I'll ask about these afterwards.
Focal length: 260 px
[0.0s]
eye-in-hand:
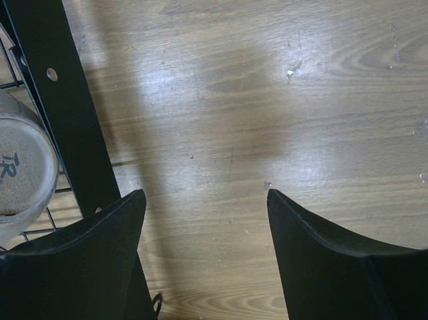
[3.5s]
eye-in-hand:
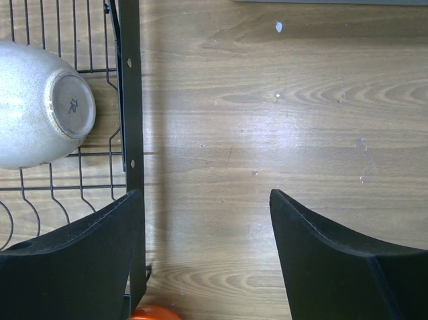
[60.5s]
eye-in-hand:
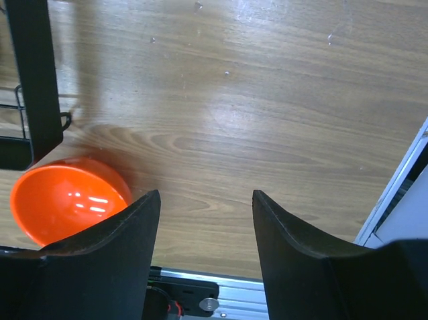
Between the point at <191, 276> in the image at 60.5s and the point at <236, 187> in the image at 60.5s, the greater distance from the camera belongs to the point at <191, 276> in the image at 60.5s.
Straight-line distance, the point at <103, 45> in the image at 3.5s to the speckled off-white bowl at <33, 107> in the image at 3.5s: 0.14 m.
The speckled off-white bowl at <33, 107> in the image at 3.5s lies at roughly 0.20 m from the camera.
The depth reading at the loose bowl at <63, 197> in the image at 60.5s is 0.27 m.
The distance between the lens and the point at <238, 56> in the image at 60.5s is 0.24 m.
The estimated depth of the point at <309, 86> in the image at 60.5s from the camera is 0.25 m.
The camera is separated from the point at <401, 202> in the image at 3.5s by 0.28 m.
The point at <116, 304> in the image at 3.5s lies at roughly 0.11 m from the camera.
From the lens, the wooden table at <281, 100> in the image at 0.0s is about 0.20 m away.
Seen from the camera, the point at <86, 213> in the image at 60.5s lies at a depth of 0.28 m.
